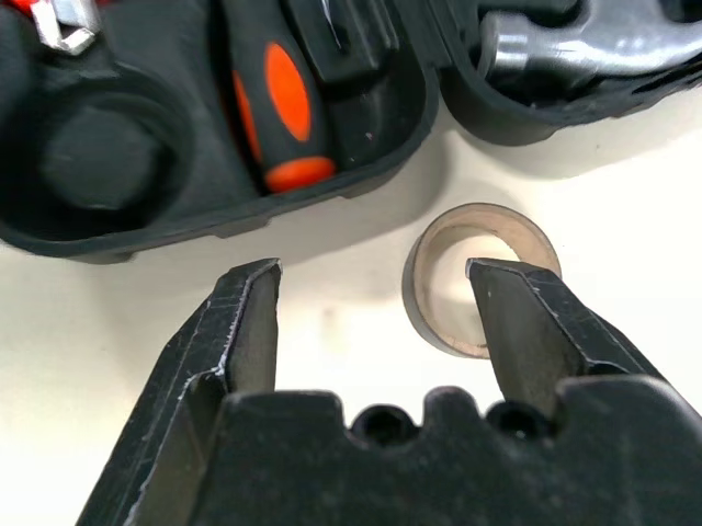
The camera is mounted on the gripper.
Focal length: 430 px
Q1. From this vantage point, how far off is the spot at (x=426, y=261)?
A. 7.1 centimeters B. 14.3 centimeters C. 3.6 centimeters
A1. B

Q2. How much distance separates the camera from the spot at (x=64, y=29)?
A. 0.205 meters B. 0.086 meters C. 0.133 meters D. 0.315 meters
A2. C

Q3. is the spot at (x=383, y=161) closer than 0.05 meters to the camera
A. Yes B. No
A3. B

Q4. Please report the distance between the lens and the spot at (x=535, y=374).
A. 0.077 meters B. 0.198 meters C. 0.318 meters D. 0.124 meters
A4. A

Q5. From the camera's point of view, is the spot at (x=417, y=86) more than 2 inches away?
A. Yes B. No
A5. A

